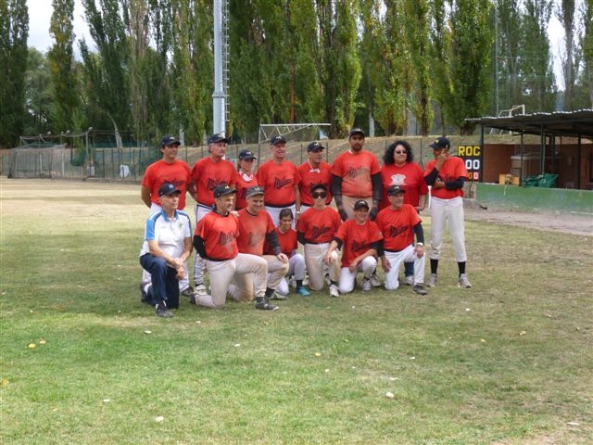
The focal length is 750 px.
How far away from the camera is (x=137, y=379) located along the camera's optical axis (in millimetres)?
5418

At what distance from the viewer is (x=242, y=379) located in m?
5.45

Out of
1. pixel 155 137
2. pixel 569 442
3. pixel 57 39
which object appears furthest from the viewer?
pixel 57 39

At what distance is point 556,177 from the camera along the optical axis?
22.4 m

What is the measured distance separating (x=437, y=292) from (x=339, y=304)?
1.39 m

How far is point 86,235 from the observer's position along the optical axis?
15.5m

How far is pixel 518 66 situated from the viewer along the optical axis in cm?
4284

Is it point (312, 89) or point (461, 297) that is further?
point (312, 89)

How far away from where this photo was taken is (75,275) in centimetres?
1038

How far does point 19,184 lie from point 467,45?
28066mm

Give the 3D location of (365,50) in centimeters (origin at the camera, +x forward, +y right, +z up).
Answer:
(3566, 327, 815)

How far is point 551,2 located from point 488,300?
117ft

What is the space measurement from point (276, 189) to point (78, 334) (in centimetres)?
324

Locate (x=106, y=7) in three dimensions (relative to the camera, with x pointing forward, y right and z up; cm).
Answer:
(5253, -1331, 1499)

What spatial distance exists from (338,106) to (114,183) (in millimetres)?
16711

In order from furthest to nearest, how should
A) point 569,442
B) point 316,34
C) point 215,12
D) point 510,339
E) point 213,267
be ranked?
point 316,34
point 215,12
point 213,267
point 510,339
point 569,442

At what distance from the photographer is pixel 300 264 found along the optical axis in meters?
9.19

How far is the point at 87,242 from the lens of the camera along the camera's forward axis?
14.4 meters

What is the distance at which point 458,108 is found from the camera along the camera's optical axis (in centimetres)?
2841

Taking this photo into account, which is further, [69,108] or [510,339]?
[69,108]

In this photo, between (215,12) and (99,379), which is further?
(215,12)

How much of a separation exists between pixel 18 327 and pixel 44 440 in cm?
305

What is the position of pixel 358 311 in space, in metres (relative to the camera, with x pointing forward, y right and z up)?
(7.99, 0.65, -0.94)
